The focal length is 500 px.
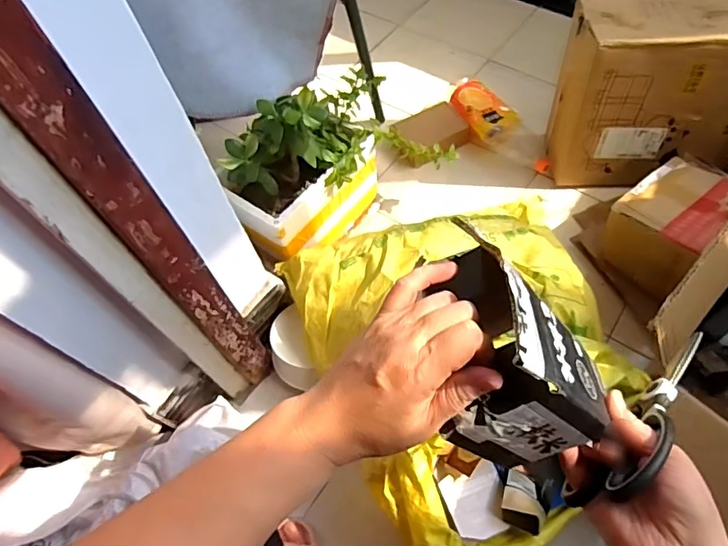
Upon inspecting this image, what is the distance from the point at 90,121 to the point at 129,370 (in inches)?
15.09

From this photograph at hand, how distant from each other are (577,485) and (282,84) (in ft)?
2.67

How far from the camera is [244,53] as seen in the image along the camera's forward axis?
32.51 inches

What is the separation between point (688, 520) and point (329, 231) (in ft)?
2.67

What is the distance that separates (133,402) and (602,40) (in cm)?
96.6

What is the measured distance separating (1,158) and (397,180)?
2.832ft

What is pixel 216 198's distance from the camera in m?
0.68

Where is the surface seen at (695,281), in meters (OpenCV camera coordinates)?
(0.415, 0.011, 0.596)

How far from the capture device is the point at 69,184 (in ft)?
1.52

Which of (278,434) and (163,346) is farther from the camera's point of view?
(163,346)

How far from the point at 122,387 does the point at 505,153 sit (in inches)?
36.14

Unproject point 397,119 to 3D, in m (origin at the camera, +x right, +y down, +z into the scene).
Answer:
(0.087, -0.390, 1.269)

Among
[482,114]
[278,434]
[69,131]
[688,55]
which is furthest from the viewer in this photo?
[482,114]

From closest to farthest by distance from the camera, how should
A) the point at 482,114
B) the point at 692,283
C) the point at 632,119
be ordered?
1. the point at 692,283
2. the point at 632,119
3. the point at 482,114

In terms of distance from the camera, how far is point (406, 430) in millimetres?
284

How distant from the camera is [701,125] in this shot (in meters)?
0.95

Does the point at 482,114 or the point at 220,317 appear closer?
the point at 220,317

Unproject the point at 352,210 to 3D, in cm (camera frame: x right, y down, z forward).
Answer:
(-2.1, -13.0, 104.6)

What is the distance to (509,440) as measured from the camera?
0.31 meters

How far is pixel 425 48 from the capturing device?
1.40 m

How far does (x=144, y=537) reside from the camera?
0.939 feet

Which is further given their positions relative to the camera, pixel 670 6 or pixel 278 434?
pixel 670 6

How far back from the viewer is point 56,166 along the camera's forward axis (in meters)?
0.45
